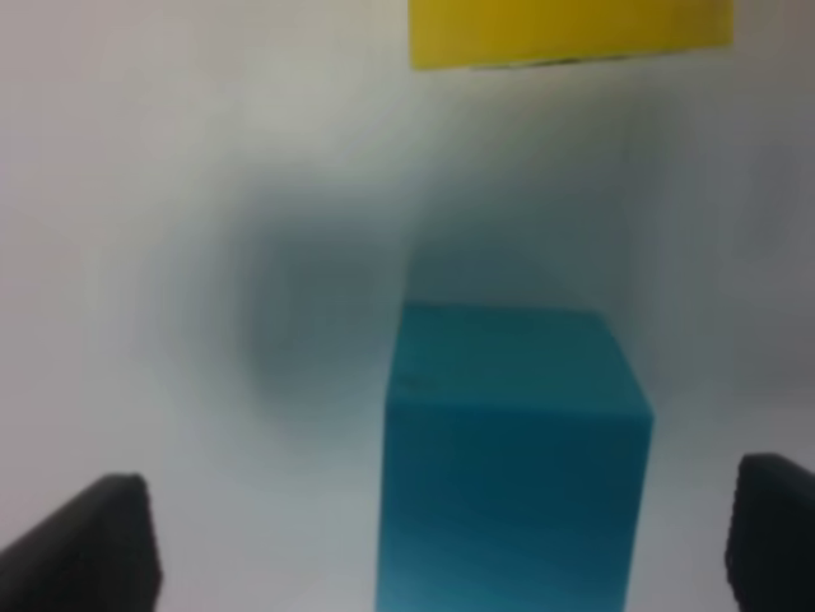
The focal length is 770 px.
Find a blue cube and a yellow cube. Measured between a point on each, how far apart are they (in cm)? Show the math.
Blue cube: at (510, 446), depth ≈ 11.5 cm
Yellow cube: at (571, 27), depth ≈ 10.1 cm
Difference across the image ≈ 5.7 cm
Depth difference = 11.5 - 10.1 = 1.4 cm
Distance = √(difference across the image² + depth difference²) = √(5.7² + 1.4²) = 5.9 cm
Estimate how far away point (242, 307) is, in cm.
15.6
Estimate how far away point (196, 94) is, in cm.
14.4
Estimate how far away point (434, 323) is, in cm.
14.5
